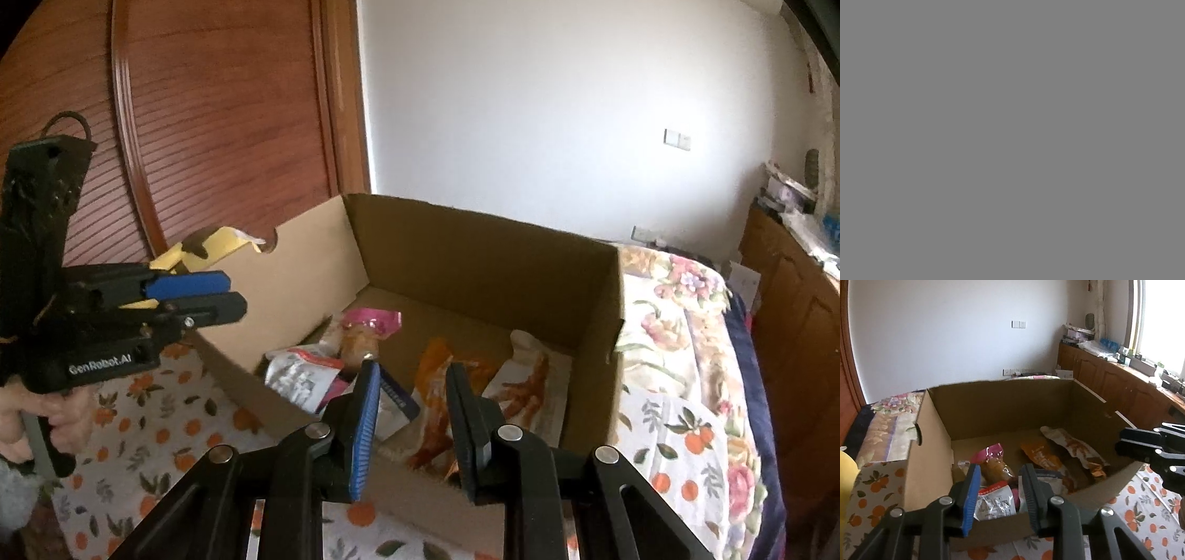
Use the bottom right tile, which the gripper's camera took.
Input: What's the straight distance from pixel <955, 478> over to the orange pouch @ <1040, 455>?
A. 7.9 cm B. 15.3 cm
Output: B.
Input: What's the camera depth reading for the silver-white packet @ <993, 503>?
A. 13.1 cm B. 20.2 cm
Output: B.
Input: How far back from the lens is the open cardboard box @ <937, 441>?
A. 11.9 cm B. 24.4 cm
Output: B.
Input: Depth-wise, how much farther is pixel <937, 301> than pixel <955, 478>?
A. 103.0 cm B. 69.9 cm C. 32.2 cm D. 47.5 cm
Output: A.
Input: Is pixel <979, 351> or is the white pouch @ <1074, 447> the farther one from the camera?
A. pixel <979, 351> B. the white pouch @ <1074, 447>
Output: A.
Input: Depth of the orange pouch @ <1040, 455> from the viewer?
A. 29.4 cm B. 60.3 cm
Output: A.
